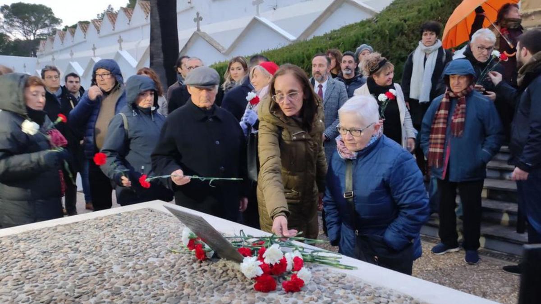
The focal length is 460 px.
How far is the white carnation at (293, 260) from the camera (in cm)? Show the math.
Edge pixels: (295, 250), (295, 271)
True size ≈ 9.3 cm
Size in the image = 271 − 250 = 21 px
Depth = focal length × true size ÷ size in the image = 460 × 9.3 ÷ 21 = 203.7 cm
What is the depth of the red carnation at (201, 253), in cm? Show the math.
Edge pixels: (197, 243), (202, 260)
True size ≈ 9.0 cm
Size in the image = √((202 − 197)² + (260 − 243)²) = 18 px
Depth = focal length × true size ÷ size in the image = 460 × 9.0 ÷ 18 = 230.0 cm
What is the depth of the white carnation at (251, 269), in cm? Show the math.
Edge pixels: (239, 269), (262, 269)
True size ≈ 9.7 cm
Size in the image = 262 − 239 = 23 px
Depth = focal length × true size ÷ size in the image = 460 × 9.7 ÷ 23 = 194.0 cm
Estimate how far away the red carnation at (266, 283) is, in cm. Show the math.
Edge pixels: (253, 284), (276, 284)
True size ≈ 9.8 cm
Size in the image = 276 − 253 = 23 px
Depth = focal length × true size ÷ size in the image = 460 × 9.8 ÷ 23 = 196.0 cm
